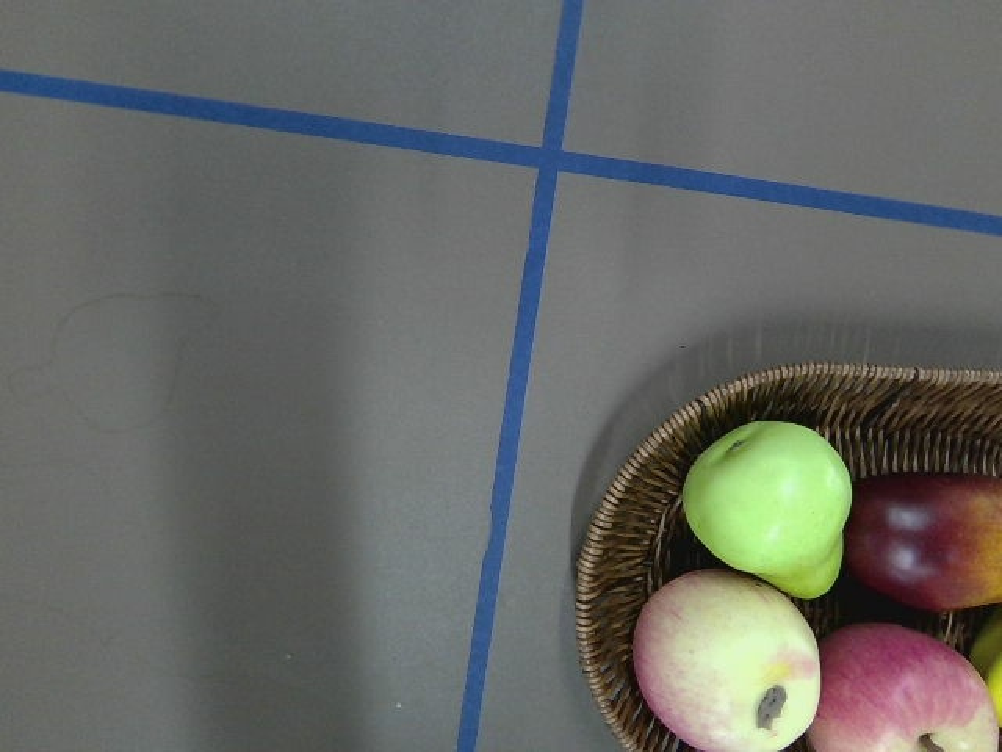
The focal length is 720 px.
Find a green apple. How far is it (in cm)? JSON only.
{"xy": [767, 494], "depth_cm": 30.9}
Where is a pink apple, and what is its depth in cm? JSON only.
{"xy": [725, 650], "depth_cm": 31.1}
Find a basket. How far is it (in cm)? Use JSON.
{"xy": [893, 419], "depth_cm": 36.6}
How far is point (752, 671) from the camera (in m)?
0.308
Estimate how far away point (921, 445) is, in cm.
37.7
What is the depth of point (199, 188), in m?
0.345
